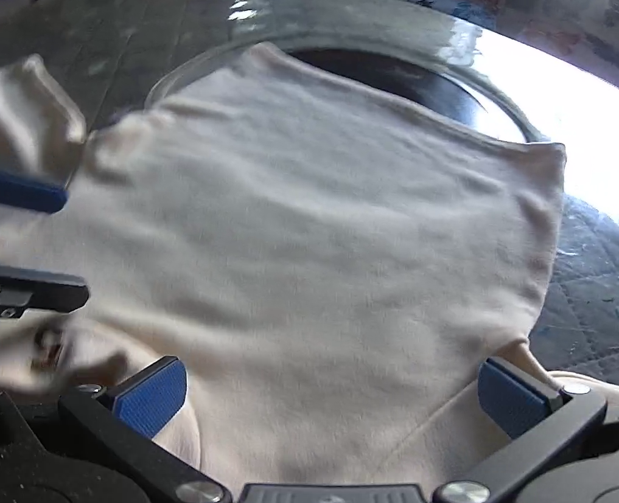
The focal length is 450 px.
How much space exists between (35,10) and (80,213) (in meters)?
0.560

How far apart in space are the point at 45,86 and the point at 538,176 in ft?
1.347

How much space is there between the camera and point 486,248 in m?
0.239

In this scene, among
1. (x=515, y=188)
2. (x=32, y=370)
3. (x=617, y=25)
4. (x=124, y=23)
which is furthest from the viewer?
(x=617, y=25)

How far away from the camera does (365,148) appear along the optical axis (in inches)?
12.03

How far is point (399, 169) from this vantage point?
0.958 feet

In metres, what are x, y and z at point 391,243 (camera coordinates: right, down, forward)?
(0.043, -0.004, 0.236)

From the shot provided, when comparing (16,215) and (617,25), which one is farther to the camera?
(617,25)

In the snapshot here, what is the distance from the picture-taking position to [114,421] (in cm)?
7.9

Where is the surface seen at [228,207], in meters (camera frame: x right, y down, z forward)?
(-0.045, -0.024, 0.246)

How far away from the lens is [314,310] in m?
0.202

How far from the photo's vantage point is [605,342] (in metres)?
0.204

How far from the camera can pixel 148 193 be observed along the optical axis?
24.8cm

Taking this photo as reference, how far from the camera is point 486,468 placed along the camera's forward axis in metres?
0.061

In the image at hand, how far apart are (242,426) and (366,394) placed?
50mm

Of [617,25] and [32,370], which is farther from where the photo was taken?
[617,25]

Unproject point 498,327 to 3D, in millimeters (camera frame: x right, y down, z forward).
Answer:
(86, 35, 193)

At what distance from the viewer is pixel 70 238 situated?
217 mm

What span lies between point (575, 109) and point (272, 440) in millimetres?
447

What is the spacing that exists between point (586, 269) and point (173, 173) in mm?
260

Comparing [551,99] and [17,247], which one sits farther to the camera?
[551,99]

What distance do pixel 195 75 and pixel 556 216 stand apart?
31.2 centimetres

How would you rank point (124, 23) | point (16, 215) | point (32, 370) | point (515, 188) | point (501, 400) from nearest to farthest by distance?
point (501, 400)
point (32, 370)
point (16, 215)
point (515, 188)
point (124, 23)
